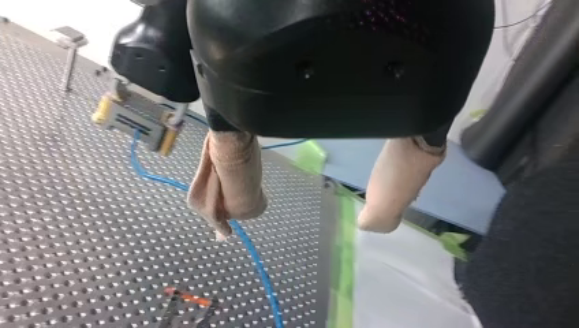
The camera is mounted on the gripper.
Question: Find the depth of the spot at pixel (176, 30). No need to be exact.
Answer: 29 cm.

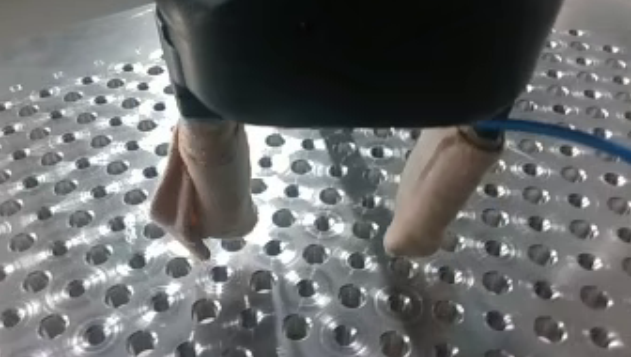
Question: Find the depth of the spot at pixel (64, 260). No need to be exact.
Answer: 19 cm.

